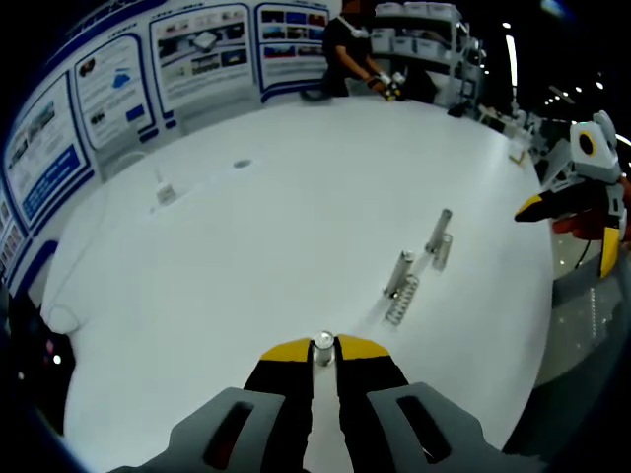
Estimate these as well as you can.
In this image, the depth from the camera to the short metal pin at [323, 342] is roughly 108 mm.
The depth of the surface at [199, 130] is 729 mm.
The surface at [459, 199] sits 301 mm from the camera.
